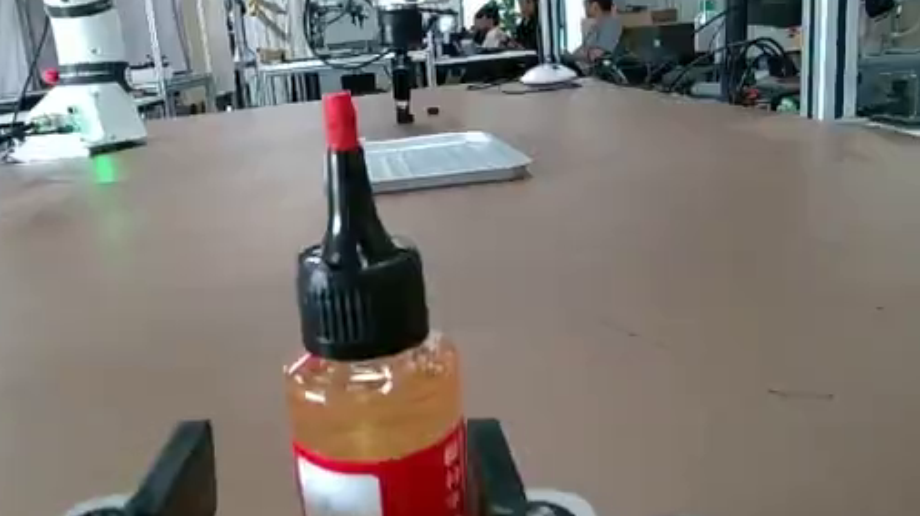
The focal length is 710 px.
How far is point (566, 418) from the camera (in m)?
0.253
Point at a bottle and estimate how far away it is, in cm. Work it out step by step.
Location: (373, 389)
Opposite edges: (286, 369), (456, 355)
Size in the image = sqrt((456 - 286)^2 + (369 - 355)^2) = 171 px
Physical size: about 3.0 cm
Depth = focal length * physical size / size in the image = 710 * 3.0 / 171 = 12.5 cm
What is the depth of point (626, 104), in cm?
113.5
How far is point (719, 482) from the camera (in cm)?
21.0
